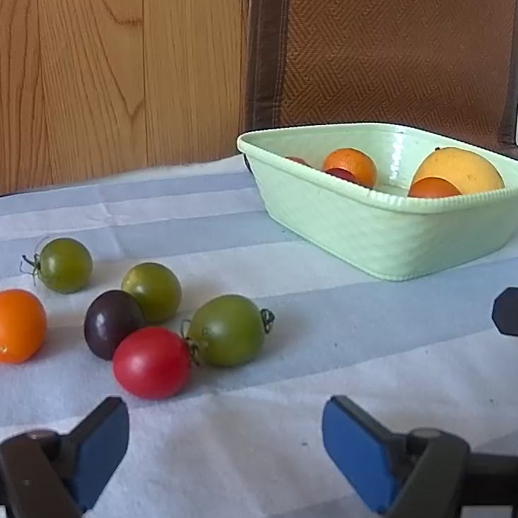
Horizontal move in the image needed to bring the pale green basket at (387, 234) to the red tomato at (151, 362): left.
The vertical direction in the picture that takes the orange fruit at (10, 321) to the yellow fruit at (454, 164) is up.
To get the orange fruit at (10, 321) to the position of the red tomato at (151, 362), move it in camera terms 62 millimeters to the right, 13 millimeters down and 15 millimeters back.
